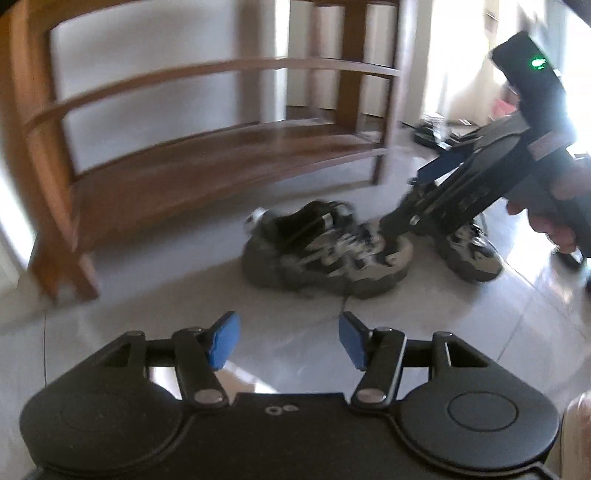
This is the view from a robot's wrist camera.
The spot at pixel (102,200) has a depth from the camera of 37.9 centimetres.
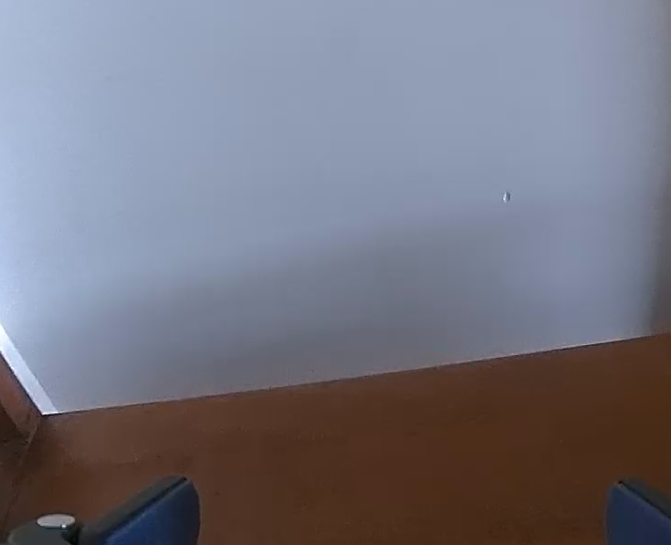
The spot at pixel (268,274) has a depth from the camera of 47.4 centimetres.
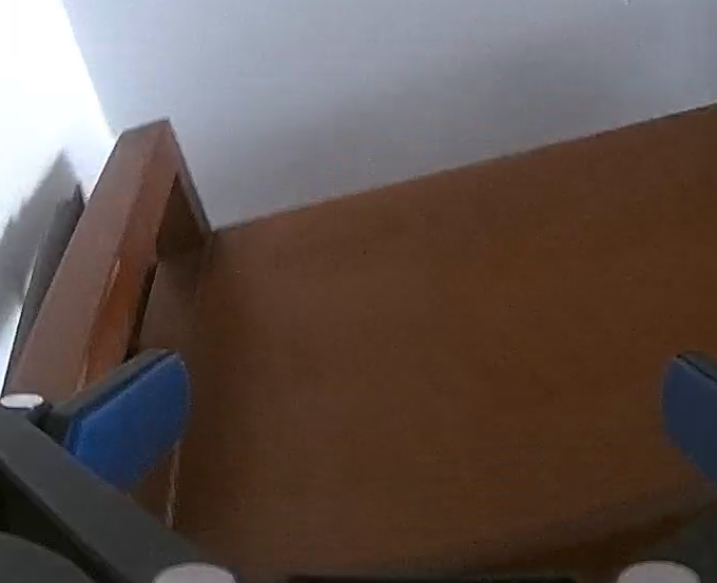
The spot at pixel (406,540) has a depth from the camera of 30.8 centimetres.
